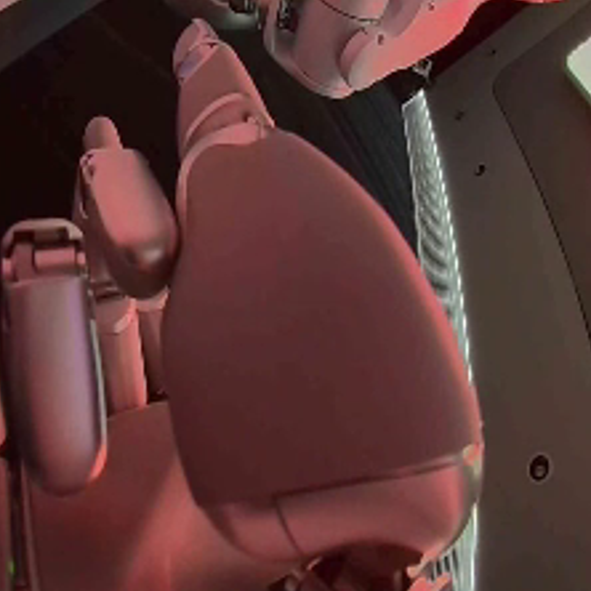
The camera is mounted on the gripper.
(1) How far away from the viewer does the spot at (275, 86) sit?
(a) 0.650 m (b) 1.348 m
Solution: b
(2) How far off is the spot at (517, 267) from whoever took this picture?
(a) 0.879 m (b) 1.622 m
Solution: b
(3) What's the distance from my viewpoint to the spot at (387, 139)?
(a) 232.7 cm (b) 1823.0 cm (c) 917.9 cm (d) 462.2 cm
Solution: a
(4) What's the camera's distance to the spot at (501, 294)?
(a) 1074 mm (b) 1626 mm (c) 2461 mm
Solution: b
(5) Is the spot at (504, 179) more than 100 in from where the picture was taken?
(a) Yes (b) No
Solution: b
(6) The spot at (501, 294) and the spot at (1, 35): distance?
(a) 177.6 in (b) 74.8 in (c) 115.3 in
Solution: b
